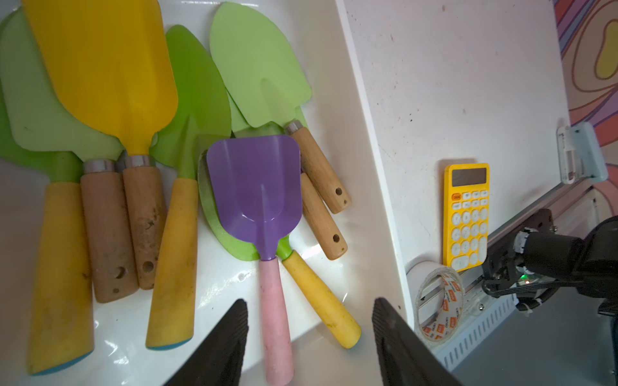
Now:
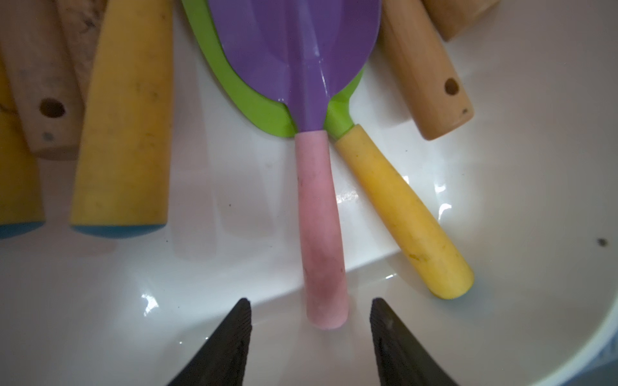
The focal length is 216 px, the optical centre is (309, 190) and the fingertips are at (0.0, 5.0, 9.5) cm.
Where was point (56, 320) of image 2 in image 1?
out of view
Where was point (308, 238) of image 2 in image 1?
[268, 325]
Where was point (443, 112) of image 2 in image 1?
[333, 250]
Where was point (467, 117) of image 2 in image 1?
[344, 251]
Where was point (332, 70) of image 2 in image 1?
[280, 225]
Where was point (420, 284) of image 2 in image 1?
[335, 341]
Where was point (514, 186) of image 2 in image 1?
[371, 279]
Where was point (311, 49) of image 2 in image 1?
[269, 218]
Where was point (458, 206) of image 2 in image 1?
[352, 288]
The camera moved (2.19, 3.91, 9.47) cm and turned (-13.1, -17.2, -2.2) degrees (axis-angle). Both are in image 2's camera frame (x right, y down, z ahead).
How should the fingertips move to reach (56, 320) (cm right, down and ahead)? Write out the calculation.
Match in image 1: out of view, so can't triangulate
Depth by eye: about 10.1 cm
Right of the camera: about -11.9 cm
Down from the camera: about 5.7 cm
Offset = (right, down, depth) - fingertips = (-11.9, 5.7, 10.1) - (0.0, 5.0, 9.5) = (-11.9, 0.7, 0.6) cm
Between the fingers? no
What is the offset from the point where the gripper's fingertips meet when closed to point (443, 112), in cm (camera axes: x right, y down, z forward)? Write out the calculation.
Match in image 1: (333, 250)
Lens distortion: small, but non-square pixels can throw off triangulation
Depth by eye: about 8.9 cm
Right of the camera: about 5.5 cm
Down from the camera: about -3.0 cm
Offset = (right, down, depth) - fingertips = (5.5, -3.0, 8.9) - (0.0, 5.0, 9.5) = (5.5, -8.0, -0.6) cm
Between the fingers? no
